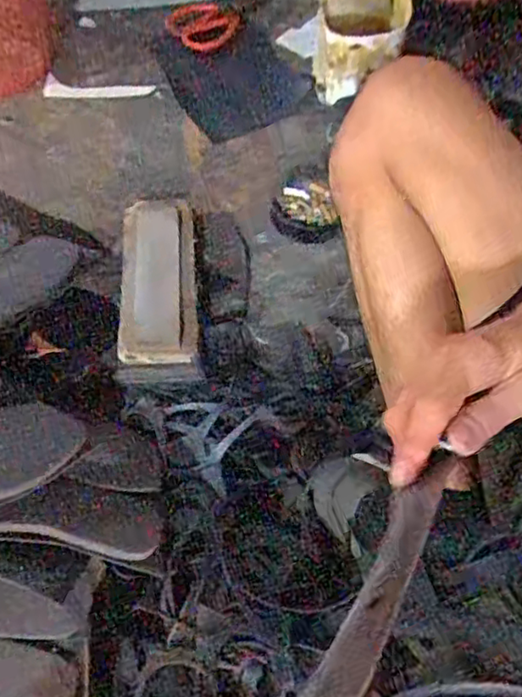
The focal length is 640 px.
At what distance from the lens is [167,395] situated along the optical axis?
2.219 feet

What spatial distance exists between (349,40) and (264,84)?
132 millimetres

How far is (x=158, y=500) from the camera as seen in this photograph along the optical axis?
23.91 inches

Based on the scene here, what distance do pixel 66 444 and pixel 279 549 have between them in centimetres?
23.2

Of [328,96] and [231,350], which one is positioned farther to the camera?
[328,96]

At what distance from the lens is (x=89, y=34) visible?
3.455 ft

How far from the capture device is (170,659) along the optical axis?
52.3cm

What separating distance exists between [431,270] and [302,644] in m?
0.332

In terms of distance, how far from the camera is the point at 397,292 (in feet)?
1.777

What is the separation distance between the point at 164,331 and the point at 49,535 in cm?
25.9

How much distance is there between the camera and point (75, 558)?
21.61 inches

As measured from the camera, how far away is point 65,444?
0.623 m

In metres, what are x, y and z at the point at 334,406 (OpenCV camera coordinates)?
(0.079, 0.064, 0.697)

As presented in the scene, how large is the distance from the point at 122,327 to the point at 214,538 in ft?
0.835

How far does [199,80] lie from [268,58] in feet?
0.336

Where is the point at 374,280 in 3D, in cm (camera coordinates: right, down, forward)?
(9.5, -5.6, 54.9)

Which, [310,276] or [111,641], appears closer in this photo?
[111,641]

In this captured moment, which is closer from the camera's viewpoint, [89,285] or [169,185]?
[89,285]

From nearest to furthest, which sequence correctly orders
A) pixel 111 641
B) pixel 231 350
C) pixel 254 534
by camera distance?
pixel 111 641, pixel 254 534, pixel 231 350

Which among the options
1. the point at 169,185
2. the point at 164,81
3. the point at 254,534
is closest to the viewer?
the point at 254,534

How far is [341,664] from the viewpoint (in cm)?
22.3

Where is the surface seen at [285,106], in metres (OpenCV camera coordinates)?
(0.033, -0.333, 0.917)

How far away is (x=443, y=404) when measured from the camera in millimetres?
350
